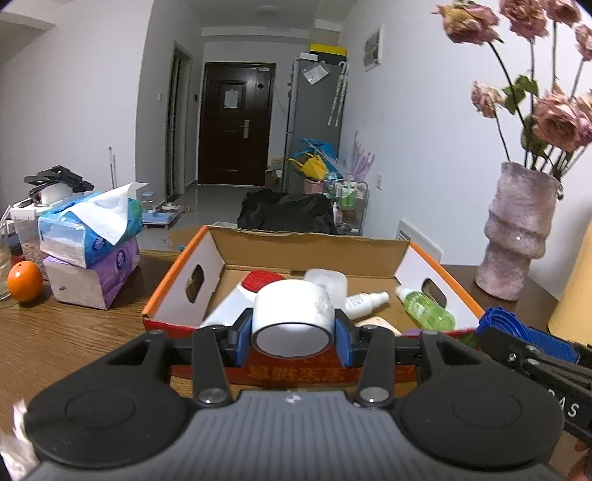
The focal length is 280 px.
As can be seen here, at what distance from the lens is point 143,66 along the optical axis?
6.141 ft

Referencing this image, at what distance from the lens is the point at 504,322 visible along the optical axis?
16.8 cm

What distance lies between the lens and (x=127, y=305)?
1.012ft

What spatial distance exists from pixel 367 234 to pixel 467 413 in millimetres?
1912

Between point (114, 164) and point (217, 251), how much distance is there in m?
2.48

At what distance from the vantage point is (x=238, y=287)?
273 millimetres

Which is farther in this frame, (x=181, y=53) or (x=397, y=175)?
(x=181, y=53)

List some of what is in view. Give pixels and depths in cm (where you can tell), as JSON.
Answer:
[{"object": "green bottle", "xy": [426, 307], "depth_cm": 30.4}, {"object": "clear plastic container", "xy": [329, 281]}, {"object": "orange cardboard box", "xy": [185, 274], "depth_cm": 29.2}, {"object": "white spray bottle", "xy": [365, 302], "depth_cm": 32.9}]

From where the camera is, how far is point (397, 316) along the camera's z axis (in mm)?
349

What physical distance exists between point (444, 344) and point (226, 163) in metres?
4.68

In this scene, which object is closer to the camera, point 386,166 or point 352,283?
point 352,283

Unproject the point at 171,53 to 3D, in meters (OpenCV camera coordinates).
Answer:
(-1.450, -2.269, 2.422)

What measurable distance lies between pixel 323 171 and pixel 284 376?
7.835 ft

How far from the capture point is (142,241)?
216.9 cm

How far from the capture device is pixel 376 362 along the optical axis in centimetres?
7.6

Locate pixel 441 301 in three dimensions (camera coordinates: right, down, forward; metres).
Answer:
(0.189, 0.070, 0.316)

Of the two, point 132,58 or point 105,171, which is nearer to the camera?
point 132,58

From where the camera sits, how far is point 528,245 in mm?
341
